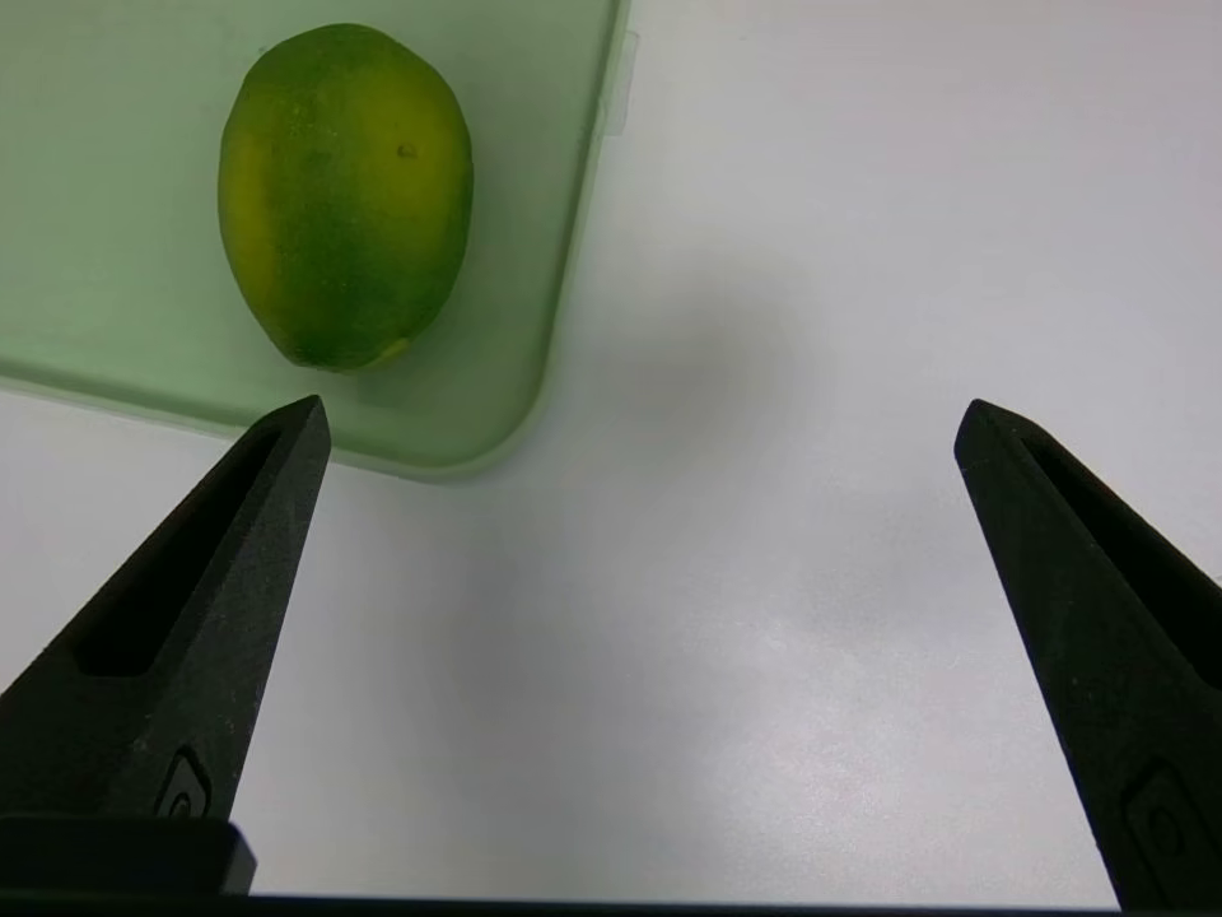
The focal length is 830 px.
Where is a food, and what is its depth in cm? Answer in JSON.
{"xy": [345, 191], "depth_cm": 18.4}
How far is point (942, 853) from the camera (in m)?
0.237
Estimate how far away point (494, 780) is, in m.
0.249
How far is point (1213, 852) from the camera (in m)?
0.068
